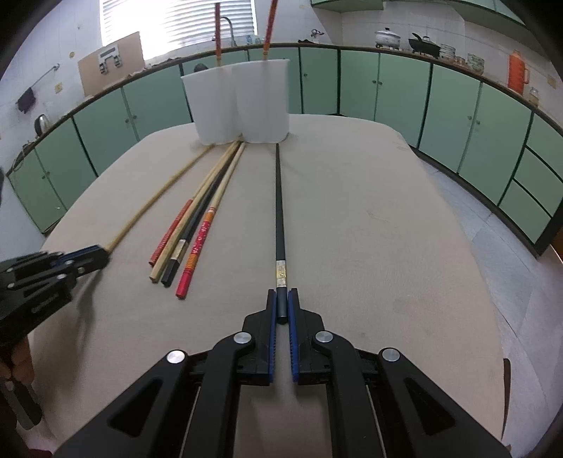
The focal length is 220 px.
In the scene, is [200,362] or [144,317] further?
[144,317]

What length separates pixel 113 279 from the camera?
14.3 cm

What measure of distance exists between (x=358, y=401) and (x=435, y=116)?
164.2cm

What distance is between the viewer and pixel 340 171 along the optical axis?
223mm

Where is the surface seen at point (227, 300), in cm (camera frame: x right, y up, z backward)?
(-3.4, -3.8, -12.9)

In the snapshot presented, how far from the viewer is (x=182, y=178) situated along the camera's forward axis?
0.243 m

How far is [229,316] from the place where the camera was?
0.397ft

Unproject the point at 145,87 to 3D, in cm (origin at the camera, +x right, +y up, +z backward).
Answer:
(-92.5, 103.6, -97.3)

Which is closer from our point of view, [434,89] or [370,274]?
[370,274]

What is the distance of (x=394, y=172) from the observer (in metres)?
0.219

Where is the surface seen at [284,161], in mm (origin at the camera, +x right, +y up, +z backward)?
(4, 93, -245)

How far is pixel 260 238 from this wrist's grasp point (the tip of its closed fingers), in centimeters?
5.3

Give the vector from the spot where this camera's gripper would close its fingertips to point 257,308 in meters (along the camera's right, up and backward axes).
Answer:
(-0.015, -0.005, 0.005)

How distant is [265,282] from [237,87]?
0.249 meters

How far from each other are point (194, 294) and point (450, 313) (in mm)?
173

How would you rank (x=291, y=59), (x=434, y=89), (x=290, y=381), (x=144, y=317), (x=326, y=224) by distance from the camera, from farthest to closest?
(x=291, y=59)
(x=434, y=89)
(x=326, y=224)
(x=144, y=317)
(x=290, y=381)

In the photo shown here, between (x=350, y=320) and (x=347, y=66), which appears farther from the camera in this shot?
(x=347, y=66)

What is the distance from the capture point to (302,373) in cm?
6.4

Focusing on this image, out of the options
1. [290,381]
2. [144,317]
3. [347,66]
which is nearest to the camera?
[290,381]

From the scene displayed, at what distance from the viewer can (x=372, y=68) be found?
1.213m

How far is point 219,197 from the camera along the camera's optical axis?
0.657 ft

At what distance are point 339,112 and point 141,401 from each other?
2.345 meters

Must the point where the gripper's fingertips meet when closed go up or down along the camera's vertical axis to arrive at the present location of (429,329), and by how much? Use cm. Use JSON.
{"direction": "down", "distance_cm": 1.8}

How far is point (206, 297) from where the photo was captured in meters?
0.131

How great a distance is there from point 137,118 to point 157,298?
1608 mm

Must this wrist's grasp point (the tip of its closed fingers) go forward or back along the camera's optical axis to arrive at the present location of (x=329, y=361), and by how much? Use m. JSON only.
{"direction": "back", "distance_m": 0.060}

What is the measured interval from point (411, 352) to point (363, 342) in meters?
0.031
